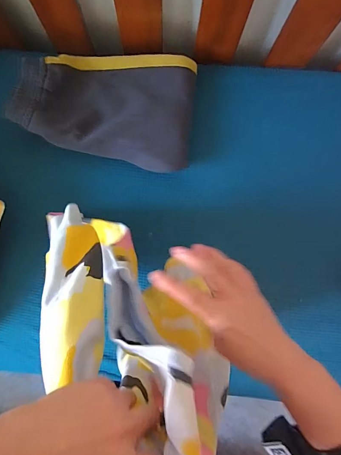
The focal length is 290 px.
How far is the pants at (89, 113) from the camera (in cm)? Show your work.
Opposite edges: (6, 105), (190, 126)
Physical span ≈ 37.9 cm
Apparent span = √((190 − 6)² + (126 − 105)²) = 185 px
Depth = focal length × physical span / apparent span = 290 × 37.9 / 185 = 59.4 cm
